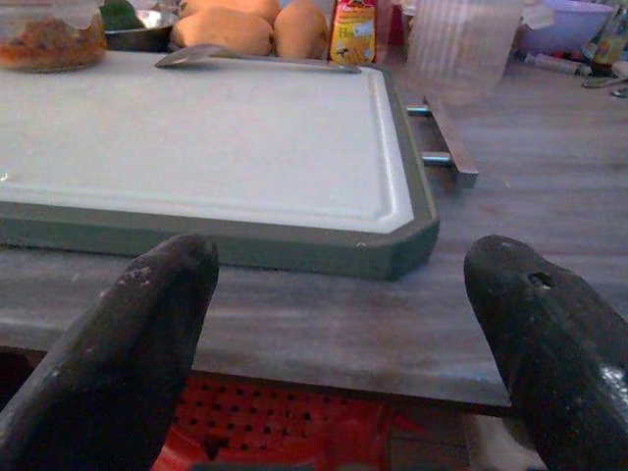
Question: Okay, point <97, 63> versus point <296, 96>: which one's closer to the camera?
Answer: point <296, 96>

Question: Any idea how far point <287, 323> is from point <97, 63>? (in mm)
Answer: 340

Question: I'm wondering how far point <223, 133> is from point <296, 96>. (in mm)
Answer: 90

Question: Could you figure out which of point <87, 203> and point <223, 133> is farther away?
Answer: point <223, 133>

